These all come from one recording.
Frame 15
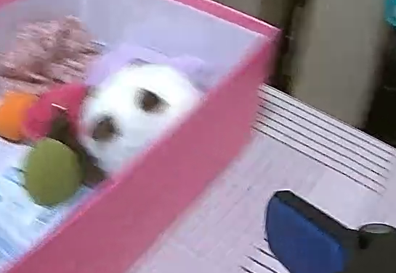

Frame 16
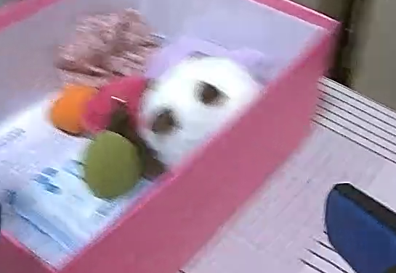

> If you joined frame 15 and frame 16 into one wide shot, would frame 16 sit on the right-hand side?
No
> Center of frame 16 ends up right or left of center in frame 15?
Left
